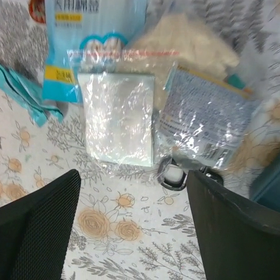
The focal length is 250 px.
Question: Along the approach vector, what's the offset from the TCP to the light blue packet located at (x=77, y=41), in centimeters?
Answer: 12.6 centimeters

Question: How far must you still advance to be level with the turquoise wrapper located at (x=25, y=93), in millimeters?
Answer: 119 millimeters

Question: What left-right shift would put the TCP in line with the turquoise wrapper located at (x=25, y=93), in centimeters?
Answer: Left by 11.0 centimeters

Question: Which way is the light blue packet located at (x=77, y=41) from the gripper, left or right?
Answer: Left

